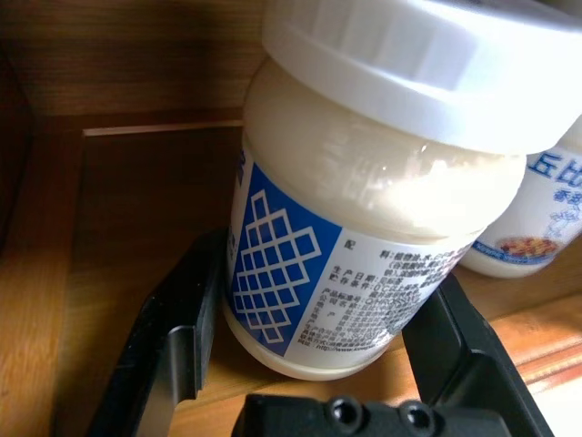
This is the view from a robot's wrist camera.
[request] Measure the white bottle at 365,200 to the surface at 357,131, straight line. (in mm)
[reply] ~11 mm
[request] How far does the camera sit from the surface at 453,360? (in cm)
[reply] That's 7.7 cm.
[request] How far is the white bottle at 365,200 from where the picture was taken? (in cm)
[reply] The white bottle at 365,200 sits about 5.8 cm away.
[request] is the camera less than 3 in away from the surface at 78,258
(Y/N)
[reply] N
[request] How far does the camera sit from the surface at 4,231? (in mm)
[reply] It's roughly 127 mm from the lens.
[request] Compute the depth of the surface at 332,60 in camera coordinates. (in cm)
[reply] Around 5.1 cm.
